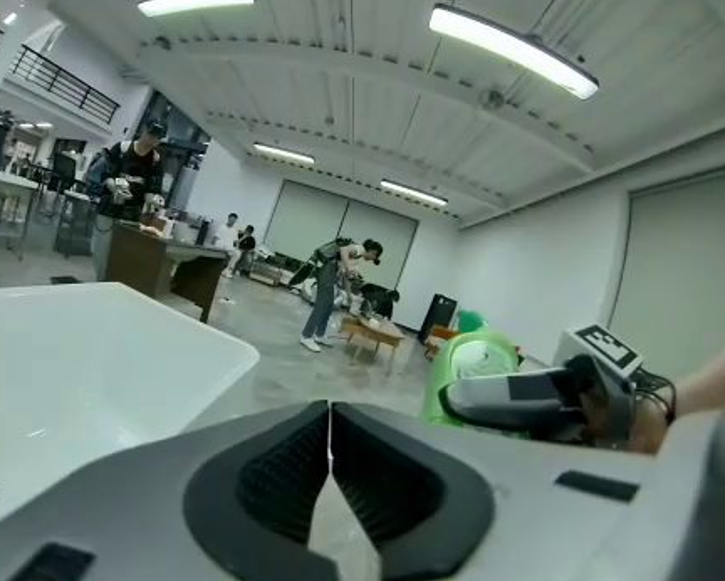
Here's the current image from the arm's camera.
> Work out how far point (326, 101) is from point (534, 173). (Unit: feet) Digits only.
9.7
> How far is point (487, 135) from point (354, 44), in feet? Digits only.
5.9
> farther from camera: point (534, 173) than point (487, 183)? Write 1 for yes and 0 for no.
0
